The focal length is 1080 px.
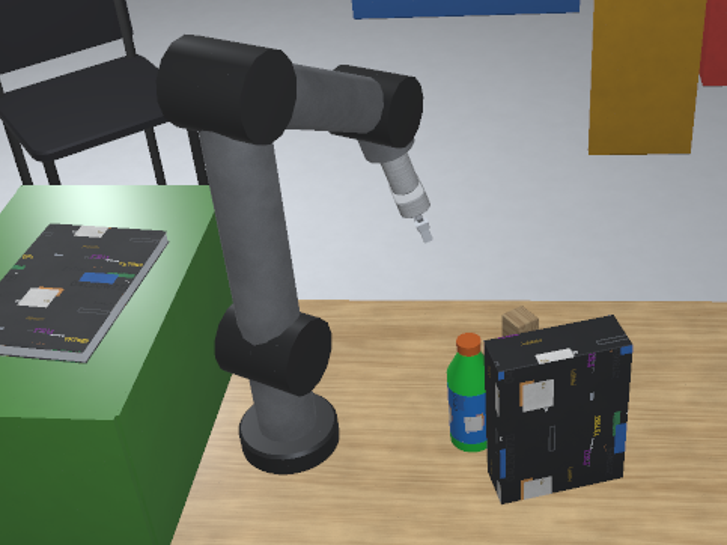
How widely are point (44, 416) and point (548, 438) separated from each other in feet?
1.846

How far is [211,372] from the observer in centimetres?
144.4

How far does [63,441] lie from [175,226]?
1.216 ft

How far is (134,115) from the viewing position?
2.775 metres

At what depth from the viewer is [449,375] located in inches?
51.95

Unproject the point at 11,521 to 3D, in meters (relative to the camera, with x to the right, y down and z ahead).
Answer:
(-0.407, 0.288, 1.252)

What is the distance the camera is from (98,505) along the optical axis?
121.2 centimetres

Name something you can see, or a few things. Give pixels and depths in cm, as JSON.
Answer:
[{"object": "bottle", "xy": [467, 395], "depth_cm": 131.2}, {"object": "box", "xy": [557, 407], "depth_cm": 121.8}, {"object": "book", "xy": [62, 294], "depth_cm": 129.6}]

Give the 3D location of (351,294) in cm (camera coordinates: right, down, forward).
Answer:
(-3.2, 5.8, 284.0)

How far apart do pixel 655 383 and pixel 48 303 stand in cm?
79.0

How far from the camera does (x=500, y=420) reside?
3.975 ft

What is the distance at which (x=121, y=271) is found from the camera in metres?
1.324

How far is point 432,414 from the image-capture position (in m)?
1.432

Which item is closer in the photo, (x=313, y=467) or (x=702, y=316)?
(x=313, y=467)

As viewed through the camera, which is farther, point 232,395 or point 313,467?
point 232,395

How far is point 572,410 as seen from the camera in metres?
1.225

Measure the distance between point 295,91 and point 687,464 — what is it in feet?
2.169
